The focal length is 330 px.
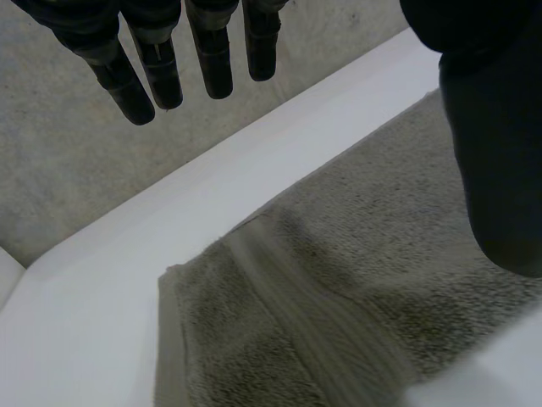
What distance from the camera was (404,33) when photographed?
0.702 m

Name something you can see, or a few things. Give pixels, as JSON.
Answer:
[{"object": "woven band", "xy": [312, 321]}]

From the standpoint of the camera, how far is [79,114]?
1.793ft

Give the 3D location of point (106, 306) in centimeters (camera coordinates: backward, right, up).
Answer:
(-33.6, -16.8, -10.2)

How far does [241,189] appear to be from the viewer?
1.363 ft

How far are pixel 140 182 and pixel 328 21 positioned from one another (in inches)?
19.01

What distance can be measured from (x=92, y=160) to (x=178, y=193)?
192mm

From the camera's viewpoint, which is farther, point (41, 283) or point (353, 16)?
point (353, 16)

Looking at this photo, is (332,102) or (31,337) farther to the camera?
(332,102)

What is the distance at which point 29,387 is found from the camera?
286mm

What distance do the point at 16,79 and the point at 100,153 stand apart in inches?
6.06

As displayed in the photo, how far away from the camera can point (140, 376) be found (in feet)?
0.789

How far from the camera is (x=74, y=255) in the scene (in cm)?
50.3

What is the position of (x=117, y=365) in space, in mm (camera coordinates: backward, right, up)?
(-259, -122, -126)

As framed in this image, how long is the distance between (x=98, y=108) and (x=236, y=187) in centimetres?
31.2

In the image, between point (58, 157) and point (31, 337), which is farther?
point (58, 157)

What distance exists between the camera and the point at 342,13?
66.2 cm

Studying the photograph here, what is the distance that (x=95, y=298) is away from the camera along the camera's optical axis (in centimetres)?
35.9
